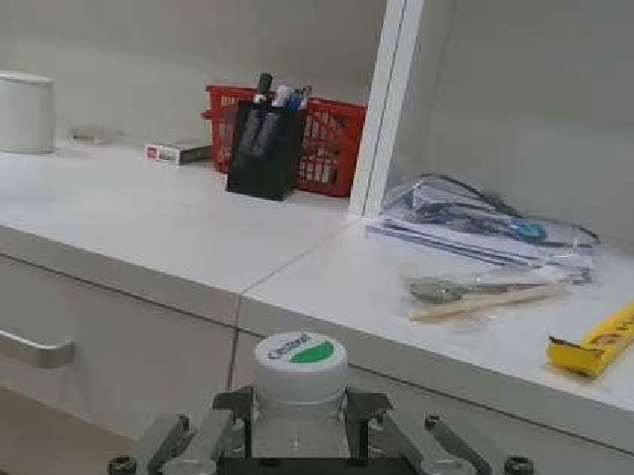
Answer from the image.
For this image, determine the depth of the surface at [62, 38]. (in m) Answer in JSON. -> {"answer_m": 1.071}
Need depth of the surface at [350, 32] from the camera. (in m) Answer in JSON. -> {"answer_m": 0.915}
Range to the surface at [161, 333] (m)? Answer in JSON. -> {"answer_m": 0.421}
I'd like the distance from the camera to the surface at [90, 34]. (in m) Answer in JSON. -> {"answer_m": 1.050}
